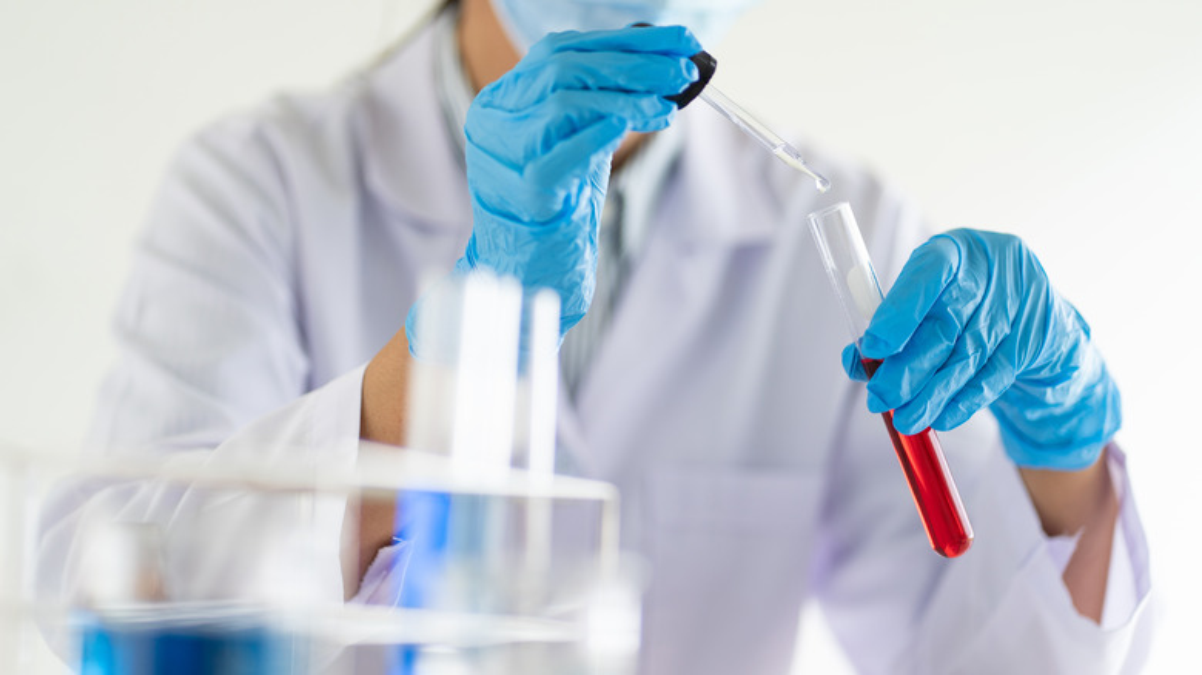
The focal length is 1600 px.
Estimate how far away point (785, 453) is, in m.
0.858
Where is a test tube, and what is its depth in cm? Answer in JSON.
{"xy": [920, 443], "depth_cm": 63.6}
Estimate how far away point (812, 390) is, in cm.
85.7
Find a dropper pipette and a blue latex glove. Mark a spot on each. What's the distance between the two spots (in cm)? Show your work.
Dropper pipette: pixel (740, 116), depth ~ 63.5 cm
Blue latex glove: pixel (560, 153), depth ~ 62.4 cm
Gap across the image ~ 7.3 cm
Depth gap = 63.5 - 62.4 = 1.1 cm
Straight-line distance = sqrt(gap across the image**2 + depth gap**2) = sqrt(7.3**2 + 1.1**2) = 7.4 cm
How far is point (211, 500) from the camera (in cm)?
53.0
